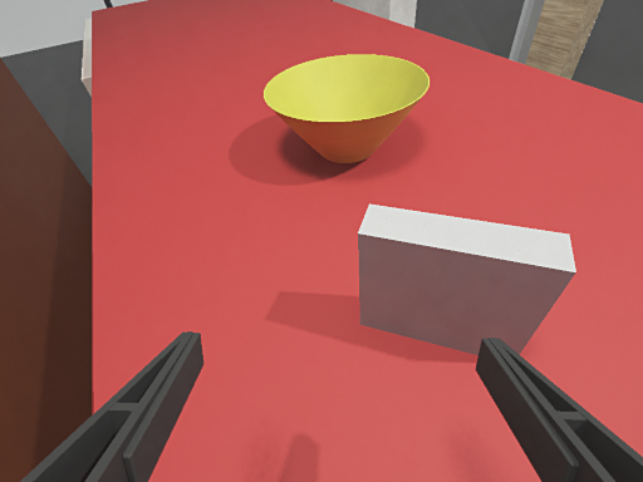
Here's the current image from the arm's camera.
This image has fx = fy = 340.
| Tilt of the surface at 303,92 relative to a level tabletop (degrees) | 56 |
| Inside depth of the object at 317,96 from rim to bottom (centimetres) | 6.5 |
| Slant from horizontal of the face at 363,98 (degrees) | 55 |
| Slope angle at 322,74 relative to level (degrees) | 57 |
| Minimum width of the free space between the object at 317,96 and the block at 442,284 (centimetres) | 11.9 |
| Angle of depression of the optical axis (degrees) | 45 |
